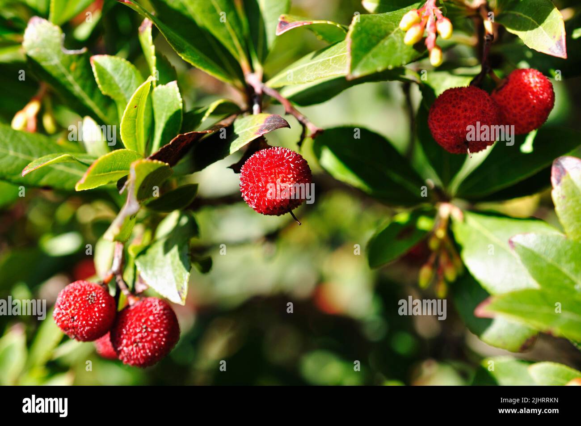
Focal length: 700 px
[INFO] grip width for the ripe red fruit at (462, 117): 1.9 centimetres
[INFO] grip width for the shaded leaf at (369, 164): 1.9 centimetres
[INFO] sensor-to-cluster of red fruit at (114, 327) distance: 20.8 centimetres
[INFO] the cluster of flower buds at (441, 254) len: 3.1 centimetres
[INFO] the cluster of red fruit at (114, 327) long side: 3.6 centimetres
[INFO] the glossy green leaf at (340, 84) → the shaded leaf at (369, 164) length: 3.6 centimetres
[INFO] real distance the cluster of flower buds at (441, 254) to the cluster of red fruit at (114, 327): 10.9 centimetres
